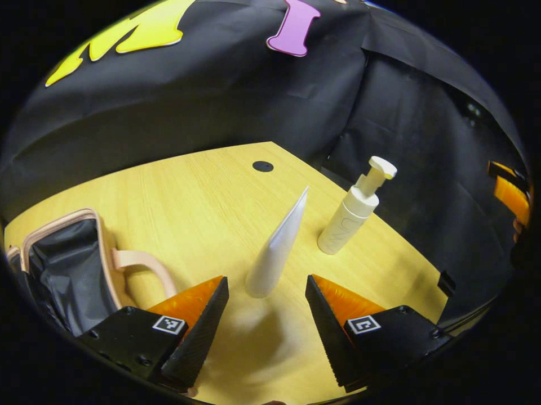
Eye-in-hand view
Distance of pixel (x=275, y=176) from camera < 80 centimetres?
Yes
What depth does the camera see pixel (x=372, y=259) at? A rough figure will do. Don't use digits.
Twenty-nine centimetres
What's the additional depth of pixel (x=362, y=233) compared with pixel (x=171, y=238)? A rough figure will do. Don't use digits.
Ten centimetres
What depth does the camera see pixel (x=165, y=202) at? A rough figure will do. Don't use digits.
Twenty-nine centimetres
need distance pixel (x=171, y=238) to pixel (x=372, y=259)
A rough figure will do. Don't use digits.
Thirty-six centimetres
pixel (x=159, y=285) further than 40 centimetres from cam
No
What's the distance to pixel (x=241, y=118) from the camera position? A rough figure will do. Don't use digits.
Forty-five centimetres
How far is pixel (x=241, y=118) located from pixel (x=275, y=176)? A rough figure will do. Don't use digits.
Twenty-two centimetres
